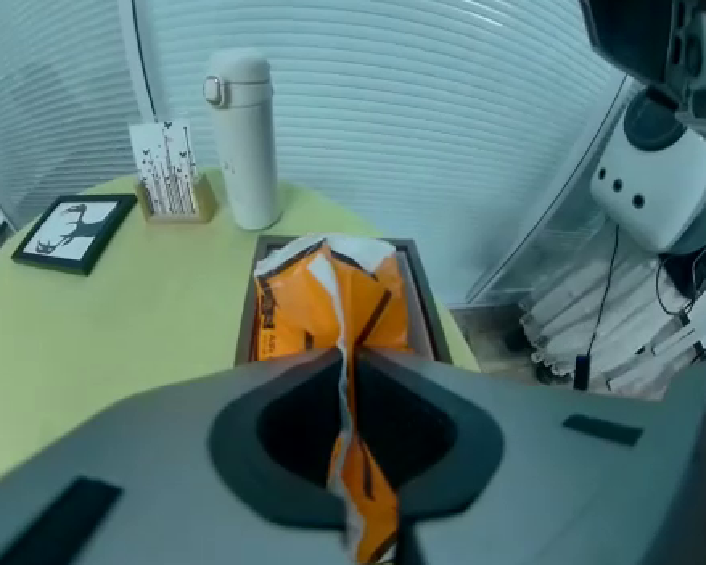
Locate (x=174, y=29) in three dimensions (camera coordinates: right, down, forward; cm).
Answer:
(-31.4, -41.3, 21.0)

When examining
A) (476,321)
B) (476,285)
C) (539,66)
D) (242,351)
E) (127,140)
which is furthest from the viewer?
(476,321)

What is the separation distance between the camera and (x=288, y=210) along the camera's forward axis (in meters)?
0.33

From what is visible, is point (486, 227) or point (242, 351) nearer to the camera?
point (242, 351)

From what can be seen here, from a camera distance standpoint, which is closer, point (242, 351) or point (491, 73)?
point (242, 351)

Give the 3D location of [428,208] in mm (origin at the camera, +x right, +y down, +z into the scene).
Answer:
(205, -193, 612)

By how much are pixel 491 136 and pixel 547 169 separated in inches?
9.54

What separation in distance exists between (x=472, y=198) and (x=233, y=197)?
59.2 centimetres

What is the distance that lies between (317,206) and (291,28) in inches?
12.47

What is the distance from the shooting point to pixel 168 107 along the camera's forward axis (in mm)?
330

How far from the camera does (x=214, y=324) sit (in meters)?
0.23

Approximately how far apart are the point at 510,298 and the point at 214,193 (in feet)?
4.11

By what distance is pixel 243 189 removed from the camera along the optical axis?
243 mm

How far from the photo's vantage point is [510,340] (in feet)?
3.38

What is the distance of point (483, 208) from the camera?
62.5 centimetres

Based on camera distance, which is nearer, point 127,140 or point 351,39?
point 351,39

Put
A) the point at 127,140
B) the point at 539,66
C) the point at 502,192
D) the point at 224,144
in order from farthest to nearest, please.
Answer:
the point at 502,192, the point at 127,140, the point at 539,66, the point at 224,144

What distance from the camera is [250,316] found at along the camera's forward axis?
143 millimetres

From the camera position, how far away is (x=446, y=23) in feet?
0.83

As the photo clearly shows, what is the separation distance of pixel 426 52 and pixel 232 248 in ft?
1.53

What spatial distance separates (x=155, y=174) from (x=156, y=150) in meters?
0.03

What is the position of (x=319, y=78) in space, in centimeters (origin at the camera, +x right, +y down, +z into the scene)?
(-6.1, -36.6, 33.7)

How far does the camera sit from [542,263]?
2.894ft
